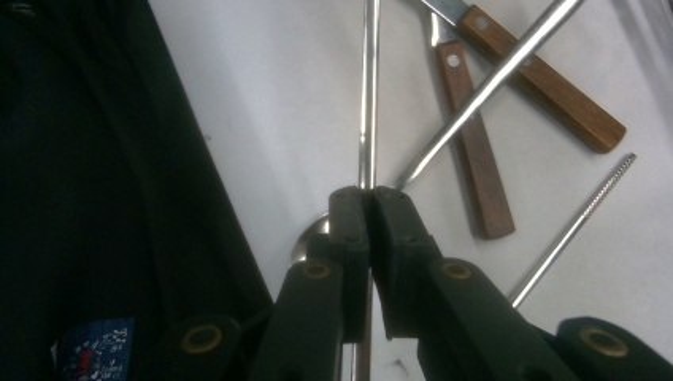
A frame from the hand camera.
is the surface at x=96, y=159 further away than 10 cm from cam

Yes.

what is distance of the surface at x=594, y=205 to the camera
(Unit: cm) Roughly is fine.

17

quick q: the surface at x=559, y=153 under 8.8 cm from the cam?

No.

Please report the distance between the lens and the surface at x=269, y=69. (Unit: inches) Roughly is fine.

7

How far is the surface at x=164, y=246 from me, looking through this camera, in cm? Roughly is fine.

22

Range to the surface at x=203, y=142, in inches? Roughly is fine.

7

